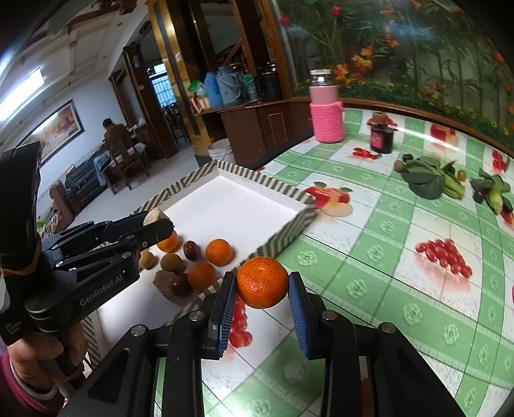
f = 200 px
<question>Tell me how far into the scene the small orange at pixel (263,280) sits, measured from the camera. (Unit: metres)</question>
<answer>Maybe 0.108m.</answer>
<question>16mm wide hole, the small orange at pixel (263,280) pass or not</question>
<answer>No.</answer>
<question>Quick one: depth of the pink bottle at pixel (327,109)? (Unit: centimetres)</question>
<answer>Depth: 37.3cm.</answer>
